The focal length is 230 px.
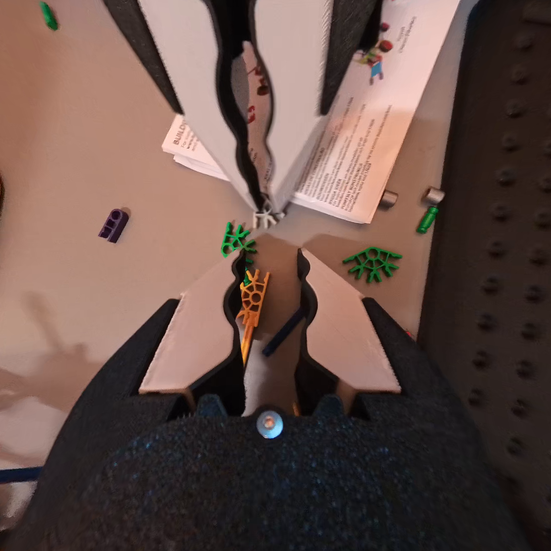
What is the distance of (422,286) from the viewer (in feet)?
0.510

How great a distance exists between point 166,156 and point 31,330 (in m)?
0.157

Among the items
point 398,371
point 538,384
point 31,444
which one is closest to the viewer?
point 398,371

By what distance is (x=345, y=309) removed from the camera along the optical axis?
88mm

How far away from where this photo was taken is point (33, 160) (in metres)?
0.171

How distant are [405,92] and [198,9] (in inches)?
4.96

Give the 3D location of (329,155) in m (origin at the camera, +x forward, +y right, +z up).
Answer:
(0.147, 0.035, 0.077)

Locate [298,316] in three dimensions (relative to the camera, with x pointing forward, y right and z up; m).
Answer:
(0.155, 0.015, -0.027)

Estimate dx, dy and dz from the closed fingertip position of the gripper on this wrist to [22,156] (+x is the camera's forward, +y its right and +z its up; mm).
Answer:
(20, -188, 73)

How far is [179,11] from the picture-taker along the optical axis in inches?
3.04

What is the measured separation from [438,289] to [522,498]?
119mm

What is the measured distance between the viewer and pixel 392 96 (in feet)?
0.468

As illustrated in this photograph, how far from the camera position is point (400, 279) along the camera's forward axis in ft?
0.512

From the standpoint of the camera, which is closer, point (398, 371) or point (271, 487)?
point (271, 487)

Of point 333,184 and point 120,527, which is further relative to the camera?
point 333,184

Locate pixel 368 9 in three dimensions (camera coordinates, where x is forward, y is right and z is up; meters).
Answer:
(0.069, 0.028, 0.079)

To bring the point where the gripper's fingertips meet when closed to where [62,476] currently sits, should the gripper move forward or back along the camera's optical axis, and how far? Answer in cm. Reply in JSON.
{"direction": "back", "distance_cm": 10.5}

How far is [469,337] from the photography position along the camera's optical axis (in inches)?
5.30

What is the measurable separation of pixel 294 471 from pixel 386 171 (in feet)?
0.517

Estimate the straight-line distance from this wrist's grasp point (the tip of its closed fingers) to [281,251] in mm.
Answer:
10

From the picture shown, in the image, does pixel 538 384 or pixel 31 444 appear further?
pixel 31 444

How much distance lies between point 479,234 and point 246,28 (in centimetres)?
16.0

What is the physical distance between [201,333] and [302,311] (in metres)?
0.089

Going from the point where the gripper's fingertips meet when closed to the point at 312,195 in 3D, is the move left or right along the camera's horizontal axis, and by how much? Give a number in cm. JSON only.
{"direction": "right", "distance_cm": 2.4}

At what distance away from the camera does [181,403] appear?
60 mm

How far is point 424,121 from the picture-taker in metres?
0.161

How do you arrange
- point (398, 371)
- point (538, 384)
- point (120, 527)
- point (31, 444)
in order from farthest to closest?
1. point (31, 444)
2. point (538, 384)
3. point (398, 371)
4. point (120, 527)
